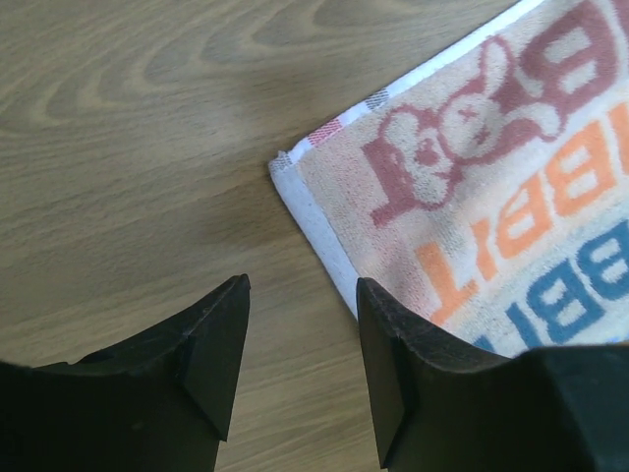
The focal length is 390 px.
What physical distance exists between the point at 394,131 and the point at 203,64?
0.09 meters

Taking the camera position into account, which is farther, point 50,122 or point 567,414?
point 50,122

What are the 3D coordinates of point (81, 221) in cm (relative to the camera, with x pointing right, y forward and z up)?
(-11.2, 18.0, 0.9)

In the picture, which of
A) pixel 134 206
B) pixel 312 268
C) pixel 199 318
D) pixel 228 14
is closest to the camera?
pixel 199 318

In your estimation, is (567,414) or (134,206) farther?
(134,206)

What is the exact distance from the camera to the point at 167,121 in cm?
17.1

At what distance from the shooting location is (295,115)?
17.7 centimetres

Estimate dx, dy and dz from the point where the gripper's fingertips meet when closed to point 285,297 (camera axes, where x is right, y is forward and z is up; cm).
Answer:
(-1.1, 5.6, -1.4)

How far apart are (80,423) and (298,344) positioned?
171 mm

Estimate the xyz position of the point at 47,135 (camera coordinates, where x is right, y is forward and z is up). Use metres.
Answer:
(-0.118, 0.167, 0.047)

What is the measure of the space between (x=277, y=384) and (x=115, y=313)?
97mm

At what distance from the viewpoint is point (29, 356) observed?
0.651ft

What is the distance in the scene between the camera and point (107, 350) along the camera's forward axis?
8.0 cm

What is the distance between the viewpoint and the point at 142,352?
77 millimetres

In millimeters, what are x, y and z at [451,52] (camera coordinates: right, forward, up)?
(62, 175, 87)

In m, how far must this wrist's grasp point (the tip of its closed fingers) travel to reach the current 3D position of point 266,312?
0.07

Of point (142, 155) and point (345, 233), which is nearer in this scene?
point (142, 155)

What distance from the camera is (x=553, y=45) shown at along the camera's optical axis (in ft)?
0.59

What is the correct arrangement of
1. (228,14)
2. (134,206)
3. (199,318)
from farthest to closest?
(134,206), (228,14), (199,318)

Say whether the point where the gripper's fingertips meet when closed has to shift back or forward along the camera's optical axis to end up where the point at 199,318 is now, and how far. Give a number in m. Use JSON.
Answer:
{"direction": "back", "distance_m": 0.049}

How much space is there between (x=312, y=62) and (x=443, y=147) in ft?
0.25

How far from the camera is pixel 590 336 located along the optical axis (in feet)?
0.73

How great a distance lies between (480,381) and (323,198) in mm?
150

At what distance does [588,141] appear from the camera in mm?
195

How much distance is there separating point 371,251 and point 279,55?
10.3 centimetres

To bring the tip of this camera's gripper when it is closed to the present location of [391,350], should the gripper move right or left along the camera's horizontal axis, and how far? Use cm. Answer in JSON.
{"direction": "right", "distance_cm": 2.1}

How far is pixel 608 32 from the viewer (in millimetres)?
181
